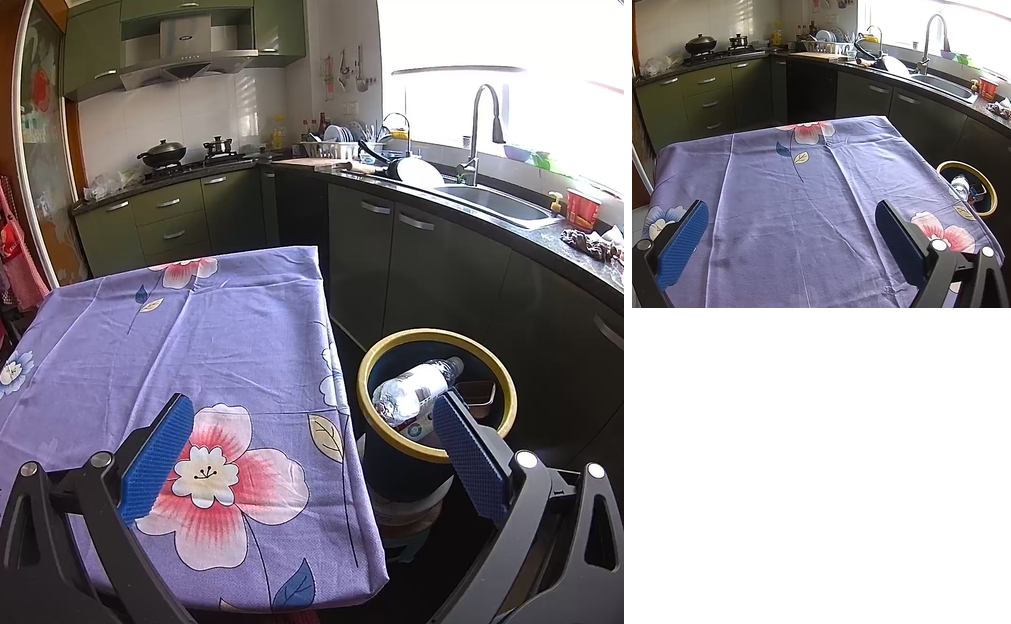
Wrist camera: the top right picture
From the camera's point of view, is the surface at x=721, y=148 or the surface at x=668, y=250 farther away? It would be the surface at x=721, y=148.
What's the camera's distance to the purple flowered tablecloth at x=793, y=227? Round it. The depth is 30 cm.
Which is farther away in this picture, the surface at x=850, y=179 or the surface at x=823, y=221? The surface at x=850, y=179, I'd say.
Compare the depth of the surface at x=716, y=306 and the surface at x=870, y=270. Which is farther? The more distant is the surface at x=870, y=270.
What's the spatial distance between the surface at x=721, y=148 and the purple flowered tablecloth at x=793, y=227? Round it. I'd say 27 cm.
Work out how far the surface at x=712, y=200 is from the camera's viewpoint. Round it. It's roughly 33 cm from the lens.
